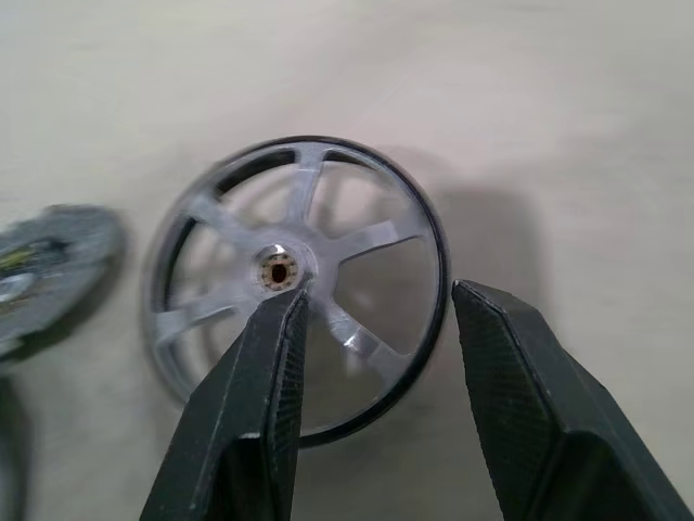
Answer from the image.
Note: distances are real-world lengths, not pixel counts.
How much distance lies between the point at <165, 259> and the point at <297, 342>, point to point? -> 83 millimetres
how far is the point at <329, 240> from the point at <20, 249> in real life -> 155 millimetres
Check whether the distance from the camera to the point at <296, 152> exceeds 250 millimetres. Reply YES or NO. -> NO
